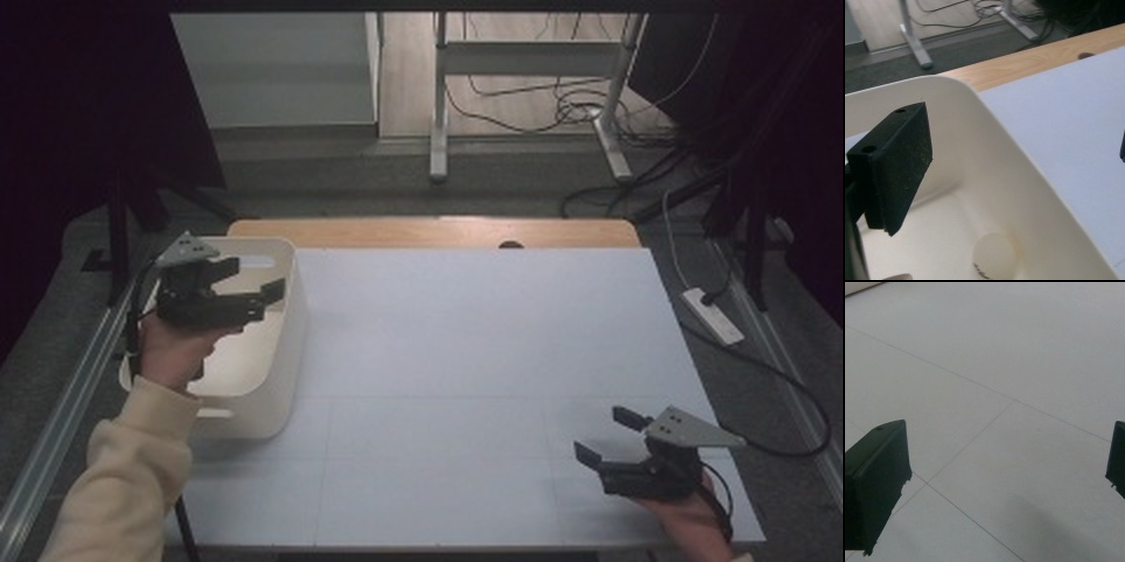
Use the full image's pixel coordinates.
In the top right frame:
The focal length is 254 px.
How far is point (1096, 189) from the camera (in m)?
0.306
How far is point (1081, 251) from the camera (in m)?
0.132
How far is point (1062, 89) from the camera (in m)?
0.428
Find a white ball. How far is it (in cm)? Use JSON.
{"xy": [994, 256], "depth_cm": 23.4}
